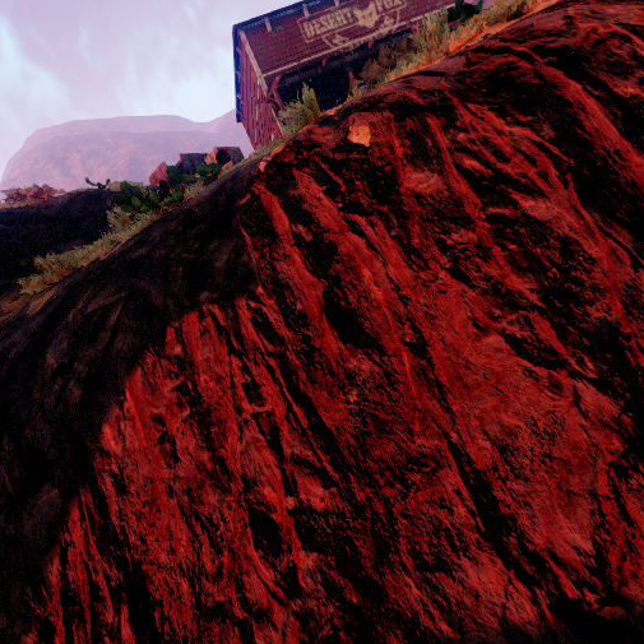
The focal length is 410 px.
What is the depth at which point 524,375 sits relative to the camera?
1.94 m

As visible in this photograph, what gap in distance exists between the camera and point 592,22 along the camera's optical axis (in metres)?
2.43

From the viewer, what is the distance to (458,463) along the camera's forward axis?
1899 millimetres

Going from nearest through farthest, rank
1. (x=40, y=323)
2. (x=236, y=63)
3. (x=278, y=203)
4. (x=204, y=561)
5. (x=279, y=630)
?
1. (x=279, y=630)
2. (x=204, y=561)
3. (x=278, y=203)
4. (x=40, y=323)
5. (x=236, y=63)

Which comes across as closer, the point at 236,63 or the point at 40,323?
the point at 40,323

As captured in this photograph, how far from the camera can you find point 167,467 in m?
2.44

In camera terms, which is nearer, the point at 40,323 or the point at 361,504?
the point at 361,504

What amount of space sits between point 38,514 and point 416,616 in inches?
100

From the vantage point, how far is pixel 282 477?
2.14 metres

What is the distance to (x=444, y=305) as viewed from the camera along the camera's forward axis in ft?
7.07

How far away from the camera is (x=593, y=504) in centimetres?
170

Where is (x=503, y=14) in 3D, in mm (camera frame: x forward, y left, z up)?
(3875, -1634, 2769)

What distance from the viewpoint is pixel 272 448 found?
7.28 ft

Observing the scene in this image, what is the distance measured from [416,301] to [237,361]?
1109mm

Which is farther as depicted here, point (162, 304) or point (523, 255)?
point (162, 304)

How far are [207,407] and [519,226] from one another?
1.99 m

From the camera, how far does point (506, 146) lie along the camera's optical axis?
2248 mm

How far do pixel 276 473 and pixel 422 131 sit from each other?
2.14m

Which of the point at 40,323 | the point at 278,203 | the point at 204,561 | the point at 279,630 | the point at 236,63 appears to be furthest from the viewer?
the point at 236,63

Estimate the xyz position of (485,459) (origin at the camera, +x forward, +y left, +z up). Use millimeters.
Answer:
(1874, -753, -639)

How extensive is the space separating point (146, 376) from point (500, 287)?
7.44ft

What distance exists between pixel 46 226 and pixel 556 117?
9.97 meters

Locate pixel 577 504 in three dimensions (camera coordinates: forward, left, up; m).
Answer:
(1.72, -1.08, -0.77)
